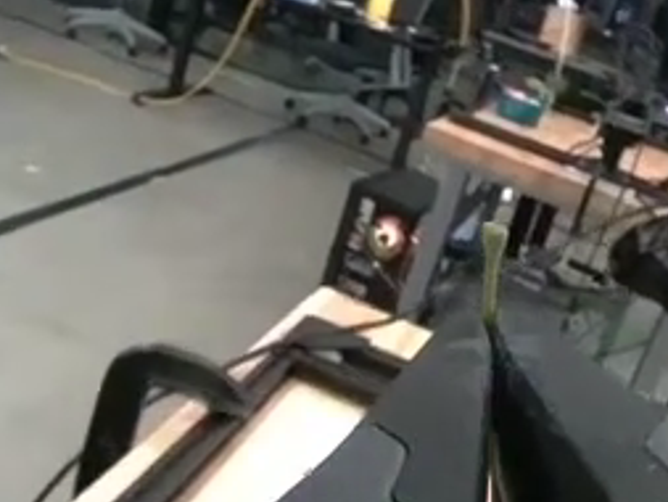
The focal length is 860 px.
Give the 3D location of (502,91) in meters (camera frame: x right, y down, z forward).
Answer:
(0.482, -0.453, 2.376)

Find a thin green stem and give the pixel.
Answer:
[487,284]

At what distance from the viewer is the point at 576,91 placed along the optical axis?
9.295ft

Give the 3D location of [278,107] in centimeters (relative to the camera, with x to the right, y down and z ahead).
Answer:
(-32.0, -86.0, 510.2)

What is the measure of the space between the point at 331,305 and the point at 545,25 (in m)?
2.793

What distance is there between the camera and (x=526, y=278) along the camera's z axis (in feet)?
9.687

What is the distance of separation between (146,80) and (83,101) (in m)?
0.741

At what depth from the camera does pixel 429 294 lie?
6.851 feet

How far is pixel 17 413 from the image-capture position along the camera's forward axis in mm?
1999

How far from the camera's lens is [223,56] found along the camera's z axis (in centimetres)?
495.1

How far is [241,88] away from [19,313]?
118.28 inches

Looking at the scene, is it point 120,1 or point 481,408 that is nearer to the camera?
point 481,408

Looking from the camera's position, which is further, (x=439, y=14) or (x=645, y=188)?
(x=439, y=14)

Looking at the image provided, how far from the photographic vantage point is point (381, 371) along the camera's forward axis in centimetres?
72.7

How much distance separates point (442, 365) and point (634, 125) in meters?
1.953

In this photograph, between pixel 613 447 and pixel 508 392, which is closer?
pixel 613 447

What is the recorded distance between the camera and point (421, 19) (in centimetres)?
435.8

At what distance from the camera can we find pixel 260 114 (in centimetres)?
507.9
